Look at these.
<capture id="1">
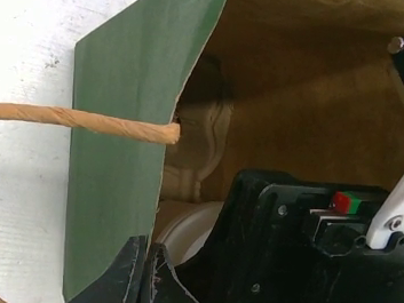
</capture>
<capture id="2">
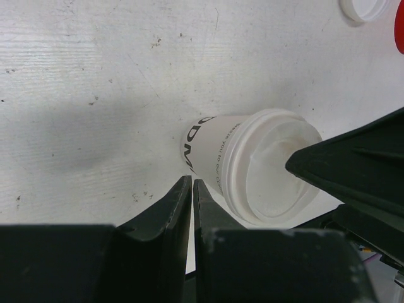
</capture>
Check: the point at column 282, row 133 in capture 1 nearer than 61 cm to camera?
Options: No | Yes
Yes
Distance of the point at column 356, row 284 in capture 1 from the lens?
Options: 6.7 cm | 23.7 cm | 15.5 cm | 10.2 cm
15.5 cm
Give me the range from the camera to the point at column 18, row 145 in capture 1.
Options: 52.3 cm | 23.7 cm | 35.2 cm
35.2 cm
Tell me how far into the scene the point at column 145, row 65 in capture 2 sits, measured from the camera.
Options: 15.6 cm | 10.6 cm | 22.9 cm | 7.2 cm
22.9 cm
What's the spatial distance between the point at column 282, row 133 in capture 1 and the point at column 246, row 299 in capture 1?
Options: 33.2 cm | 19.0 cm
19.0 cm
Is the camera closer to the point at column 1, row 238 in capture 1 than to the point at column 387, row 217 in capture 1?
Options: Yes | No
No
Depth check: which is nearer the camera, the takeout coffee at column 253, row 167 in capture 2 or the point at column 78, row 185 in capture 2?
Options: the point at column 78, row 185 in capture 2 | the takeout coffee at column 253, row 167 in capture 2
the takeout coffee at column 253, row 167 in capture 2
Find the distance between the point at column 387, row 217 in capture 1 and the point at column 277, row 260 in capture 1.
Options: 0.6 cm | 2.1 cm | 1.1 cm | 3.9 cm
3.9 cm
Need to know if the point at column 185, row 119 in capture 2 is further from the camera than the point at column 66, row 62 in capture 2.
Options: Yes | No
Yes
